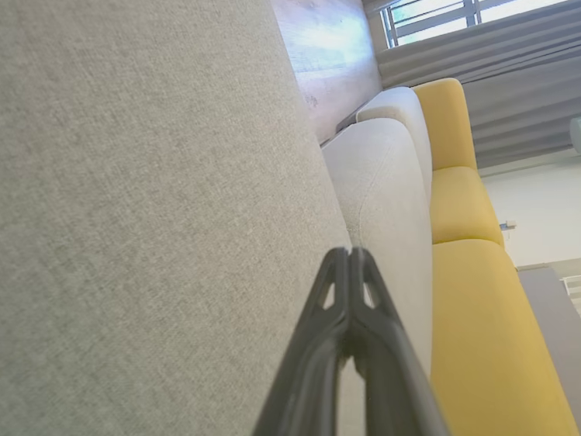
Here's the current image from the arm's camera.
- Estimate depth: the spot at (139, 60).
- Around 0.18 m.
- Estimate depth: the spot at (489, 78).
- Around 3.18 m.
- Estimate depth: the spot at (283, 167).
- Around 0.28 m.
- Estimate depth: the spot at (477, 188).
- Around 2.18 m.
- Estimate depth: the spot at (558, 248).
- Around 1.81 m.
